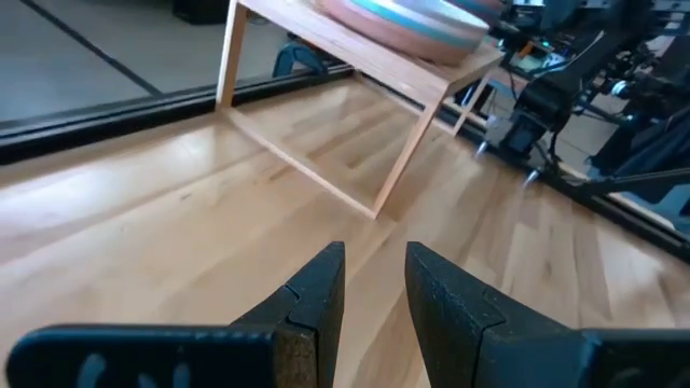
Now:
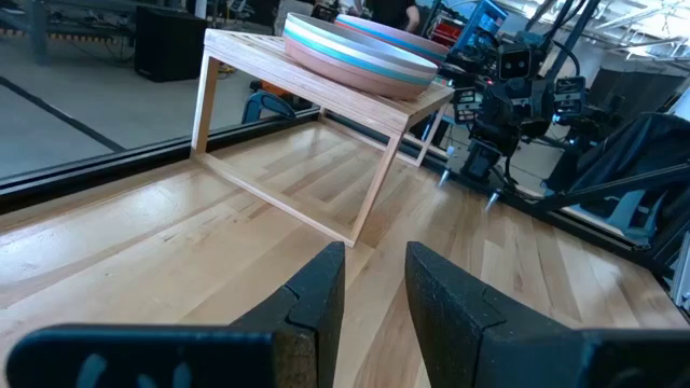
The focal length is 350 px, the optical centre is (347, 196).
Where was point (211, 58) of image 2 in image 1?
[239, 5]
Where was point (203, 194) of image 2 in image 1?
[226, 151]
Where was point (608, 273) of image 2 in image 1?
[648, 268]
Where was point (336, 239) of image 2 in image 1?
[357, 212]
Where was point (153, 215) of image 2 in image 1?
[173, 170]
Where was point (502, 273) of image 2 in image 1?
[531, 260]
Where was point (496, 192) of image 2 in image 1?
[536, 170]
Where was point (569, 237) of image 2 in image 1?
[611, 225]
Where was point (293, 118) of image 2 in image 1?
[326, 74]
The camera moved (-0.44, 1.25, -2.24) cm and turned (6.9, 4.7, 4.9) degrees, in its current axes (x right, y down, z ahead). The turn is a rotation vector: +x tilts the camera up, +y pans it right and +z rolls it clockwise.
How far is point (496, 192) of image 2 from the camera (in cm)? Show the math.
Match in image 1: (536, 170)
Lens distortion: small
With the camera's turn undone = (536, 170) rotated by (-6.9, -4.7, -4.9) degrees = (499, 198)
Parallax in y = 198 - 192 = 6 px, too small to triangulate
Depth: about 70.6 cm
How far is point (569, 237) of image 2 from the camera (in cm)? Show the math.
Match in image 1: (611, 225)
Lens distortion: small
With the camera's turn undone = (611, 225) rotated by (-6.9, -4.7, -4.9) degrees = (575, 244)
Parallax in y = 244 - 237 = 7 px, too small to triangulate
Depth: about 67.5 cm
